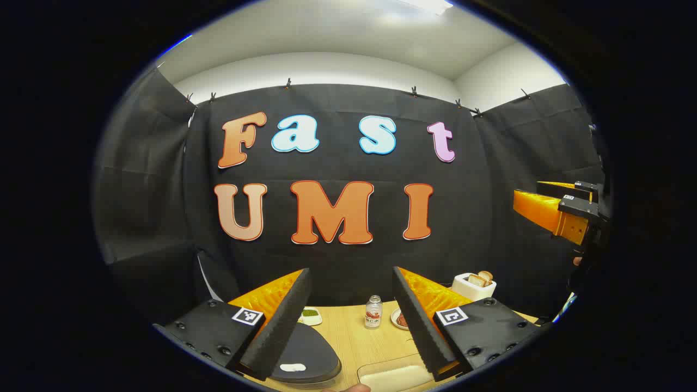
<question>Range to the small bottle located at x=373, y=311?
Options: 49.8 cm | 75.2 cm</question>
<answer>49.8 cm</answer>
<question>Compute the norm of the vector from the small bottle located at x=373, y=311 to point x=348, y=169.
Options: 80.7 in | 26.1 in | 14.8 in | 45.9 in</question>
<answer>26.1 in</answer>
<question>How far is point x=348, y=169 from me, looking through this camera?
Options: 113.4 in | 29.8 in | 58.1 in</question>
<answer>29.8 in</answer>
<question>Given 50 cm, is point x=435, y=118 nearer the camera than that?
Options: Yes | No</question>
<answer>No</answer>
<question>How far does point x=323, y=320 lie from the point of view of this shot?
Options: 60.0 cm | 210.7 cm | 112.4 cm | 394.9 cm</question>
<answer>60.0 cm</answer>
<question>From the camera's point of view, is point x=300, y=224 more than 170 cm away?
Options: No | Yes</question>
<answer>No</answer>
